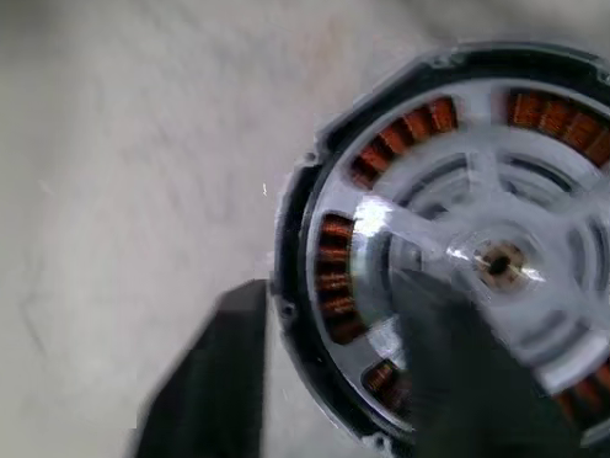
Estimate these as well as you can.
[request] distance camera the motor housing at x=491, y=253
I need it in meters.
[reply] 0.105
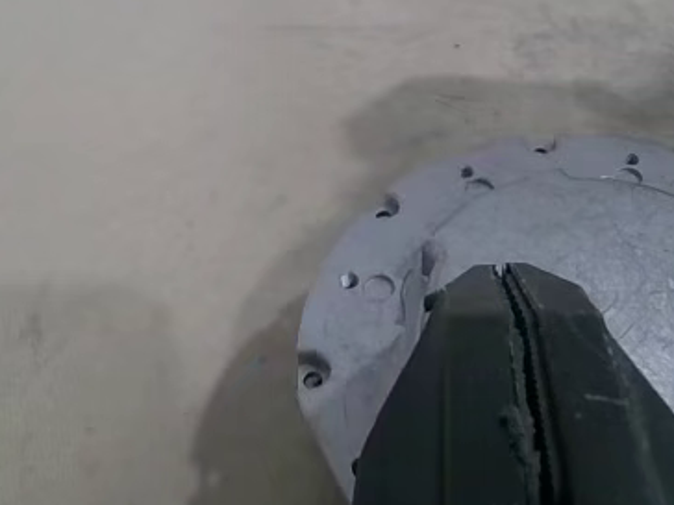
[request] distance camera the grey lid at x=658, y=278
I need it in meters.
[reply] 0.113
